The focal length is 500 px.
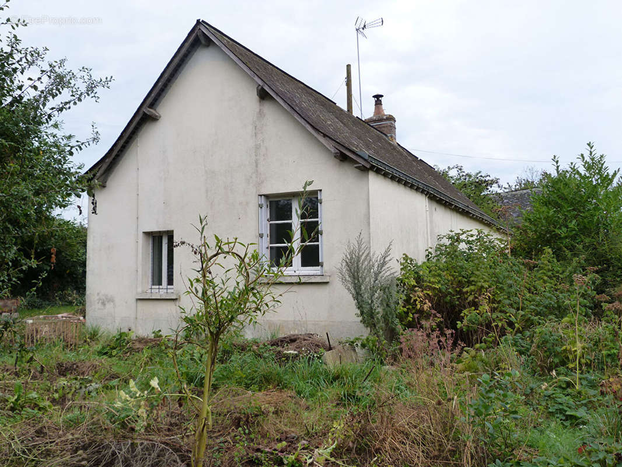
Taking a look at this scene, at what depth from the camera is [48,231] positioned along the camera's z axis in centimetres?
622

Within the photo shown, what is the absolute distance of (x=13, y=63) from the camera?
6254mm

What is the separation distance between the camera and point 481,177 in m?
29.4

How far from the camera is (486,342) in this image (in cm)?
734

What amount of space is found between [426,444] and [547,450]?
3.07 ft

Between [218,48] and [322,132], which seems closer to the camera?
[322,132]

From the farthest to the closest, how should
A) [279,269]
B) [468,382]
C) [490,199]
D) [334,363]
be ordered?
1. [490,199]
2. [334,363]
3. [468,382]
4. [279,269]

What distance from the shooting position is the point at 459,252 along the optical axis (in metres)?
10.1

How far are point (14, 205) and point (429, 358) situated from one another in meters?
4.84

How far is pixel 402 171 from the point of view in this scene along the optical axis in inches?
422

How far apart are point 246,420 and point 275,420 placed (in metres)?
0.27

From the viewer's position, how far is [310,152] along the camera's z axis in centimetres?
934

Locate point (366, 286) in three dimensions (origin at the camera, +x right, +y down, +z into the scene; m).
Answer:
(0.89, 0.85, 7.92)

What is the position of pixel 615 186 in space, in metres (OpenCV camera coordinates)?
(7.42, -1.15, 12.16)

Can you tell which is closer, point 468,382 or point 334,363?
point 468,382

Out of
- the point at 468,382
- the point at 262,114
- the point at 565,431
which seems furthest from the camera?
the point at 262,114

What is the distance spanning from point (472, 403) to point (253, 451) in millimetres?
1777

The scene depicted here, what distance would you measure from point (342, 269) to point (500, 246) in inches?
220

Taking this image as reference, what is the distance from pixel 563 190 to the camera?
11.9 meters

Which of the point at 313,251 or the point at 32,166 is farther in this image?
the point at 313,251

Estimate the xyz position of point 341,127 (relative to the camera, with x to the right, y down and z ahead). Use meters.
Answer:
(0.70, -2.43, 11.41)

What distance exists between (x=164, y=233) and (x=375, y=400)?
7.52 m

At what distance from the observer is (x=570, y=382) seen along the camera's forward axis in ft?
17.5
